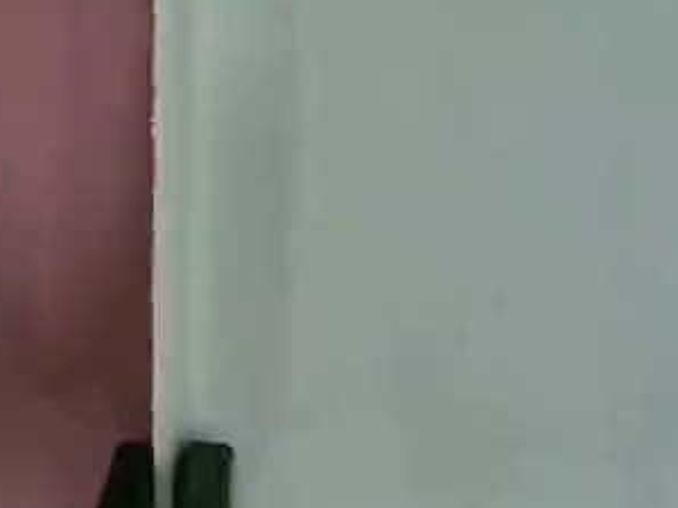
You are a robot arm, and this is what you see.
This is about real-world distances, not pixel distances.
Distance between the spot at pixel (184, 495) and the spot at pixel (218, 30) please
Reply in plain English. That's roughly 3.0 inches.
Pick the farther one: the spot at pixel (184, 495) or the spot at pixel (539, 134). Reply in plain English. Farther: the spot at pixel (539, 134)
How far into the scene is the spot at pixel (168, 235), counting from the camera? Reply in plain English. About 5.9 inches.
distance from camera to the spot at pixel (218, 30)? Reply in plain English. Somewhere near 5.8 inches.
What's the range from the camera to the spot at pixel (80, 64)? Reply in plain English. 5.8 inches.
Camera distance of the spot at pixel (3, 421)? Reply in plain English. Roughly 6.3 inches from the viewpoint.
Distance of the spot at pixel (489, 321) from the lens? Reply in plain English. It's 6.4 inches away.
